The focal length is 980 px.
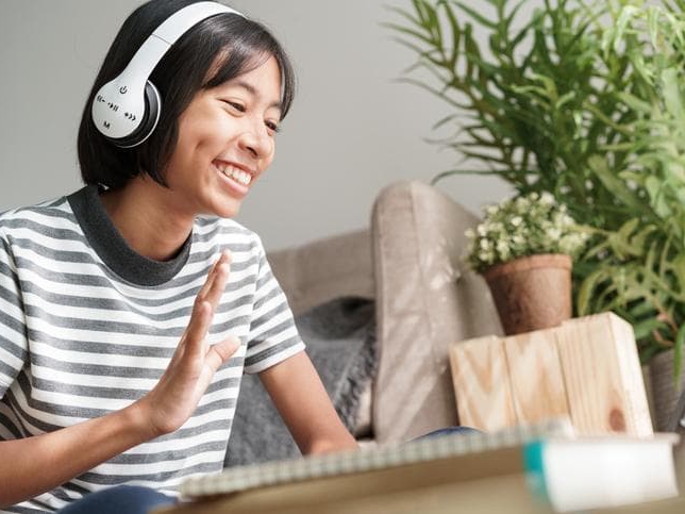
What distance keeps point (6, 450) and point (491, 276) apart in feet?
3.74

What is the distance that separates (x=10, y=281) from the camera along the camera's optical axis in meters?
1.01

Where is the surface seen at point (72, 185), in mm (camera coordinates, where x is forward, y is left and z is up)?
(3389, 936, 247)

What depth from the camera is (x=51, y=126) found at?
344 cm

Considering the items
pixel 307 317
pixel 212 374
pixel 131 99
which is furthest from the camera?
pixel 307 317

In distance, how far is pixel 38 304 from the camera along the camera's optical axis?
102 cm

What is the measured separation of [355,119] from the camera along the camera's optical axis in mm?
2832

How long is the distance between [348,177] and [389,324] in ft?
3.33

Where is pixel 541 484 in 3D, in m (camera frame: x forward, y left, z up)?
(0.38, -0.08, -0.09)

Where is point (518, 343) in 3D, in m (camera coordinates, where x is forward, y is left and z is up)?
(1.73, -0.31, -0.15)

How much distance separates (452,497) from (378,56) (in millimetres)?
2493

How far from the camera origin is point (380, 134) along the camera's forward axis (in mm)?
2778

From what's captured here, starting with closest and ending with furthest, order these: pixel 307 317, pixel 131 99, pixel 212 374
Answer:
pixel 212 374 → pixel 131 99 → pixel 307 317

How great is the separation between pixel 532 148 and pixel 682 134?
13.5 inches

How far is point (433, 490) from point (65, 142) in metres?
3.23

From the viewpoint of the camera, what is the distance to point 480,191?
2605 millimetres

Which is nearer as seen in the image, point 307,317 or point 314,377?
point 314,377

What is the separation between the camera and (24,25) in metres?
3.57

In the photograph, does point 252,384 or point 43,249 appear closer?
point 43,249

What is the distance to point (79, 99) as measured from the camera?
3.43 metres

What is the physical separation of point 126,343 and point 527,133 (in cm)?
123

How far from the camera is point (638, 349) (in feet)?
6.51

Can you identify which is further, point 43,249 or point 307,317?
point 307,317
